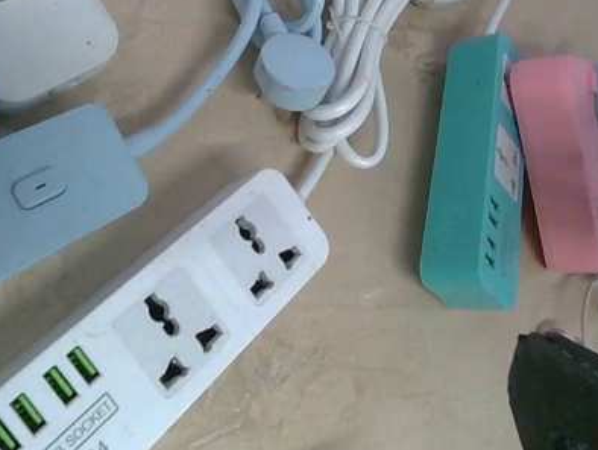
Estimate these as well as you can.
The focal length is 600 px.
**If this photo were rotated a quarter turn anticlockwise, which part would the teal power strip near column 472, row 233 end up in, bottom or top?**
top

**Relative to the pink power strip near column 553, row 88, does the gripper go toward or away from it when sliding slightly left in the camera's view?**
away from

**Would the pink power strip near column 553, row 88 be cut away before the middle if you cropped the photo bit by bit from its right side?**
yes

